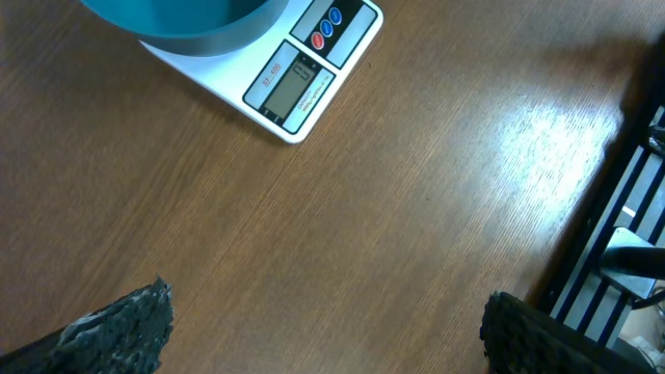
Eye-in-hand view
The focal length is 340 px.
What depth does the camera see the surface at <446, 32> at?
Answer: Depth: 33.2cm.
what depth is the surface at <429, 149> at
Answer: Depth: 31.7cm.
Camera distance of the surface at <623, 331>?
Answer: 29.4cm from the camera.
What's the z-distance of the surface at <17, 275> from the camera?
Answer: Roughly 28.2cm.
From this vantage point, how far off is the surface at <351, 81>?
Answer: Estimated at 32.0cm.
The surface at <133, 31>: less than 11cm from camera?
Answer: No
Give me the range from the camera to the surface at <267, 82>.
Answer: 29.4cm or so.
